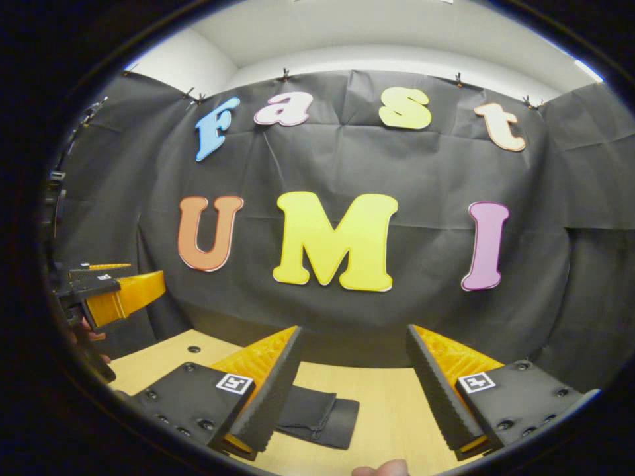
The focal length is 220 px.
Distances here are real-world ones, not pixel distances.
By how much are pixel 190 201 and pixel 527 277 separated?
4.479 feet

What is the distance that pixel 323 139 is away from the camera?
68.2cm

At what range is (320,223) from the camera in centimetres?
64.6

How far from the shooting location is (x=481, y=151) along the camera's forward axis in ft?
1.78

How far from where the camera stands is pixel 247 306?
2.262ft

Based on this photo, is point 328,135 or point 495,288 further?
point 328,135

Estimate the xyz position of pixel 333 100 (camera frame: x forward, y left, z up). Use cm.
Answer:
(70.8, -3.5, 64.3)

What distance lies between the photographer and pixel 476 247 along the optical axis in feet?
1.69

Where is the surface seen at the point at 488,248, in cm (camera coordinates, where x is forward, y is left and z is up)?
(50.4, -52.2, -3.6)

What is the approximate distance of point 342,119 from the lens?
2.265 ft

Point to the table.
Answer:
(385, 410)

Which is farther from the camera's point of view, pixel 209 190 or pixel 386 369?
pixel 209 190

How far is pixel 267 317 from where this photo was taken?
2.194 ft

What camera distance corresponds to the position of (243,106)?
31.06 inches

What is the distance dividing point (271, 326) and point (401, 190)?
0.66 m

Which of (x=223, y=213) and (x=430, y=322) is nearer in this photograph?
(x=430, y=322)

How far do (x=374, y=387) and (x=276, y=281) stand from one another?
49.8 centimetres

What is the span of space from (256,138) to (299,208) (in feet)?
1.31

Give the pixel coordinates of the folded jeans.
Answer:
(319, 412)
